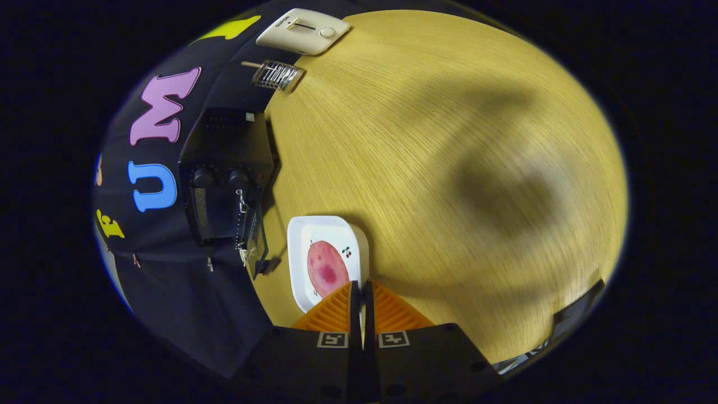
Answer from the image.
Query: What margin of depth does the black toaster oven seen at 224,174 have over the point at 358,136? Measure in cm.
Result: 6.7 cm
Query: Quick one: depth of the wooden table seen at 449,168? Measure in cm.
Result: 12.1 cm
Query: Locate a white square plate with one point.
Result: 300,247
Query: Need to know the nearer one: the point at 266,143 or the point at 447,165.
Result: the point at 447,165
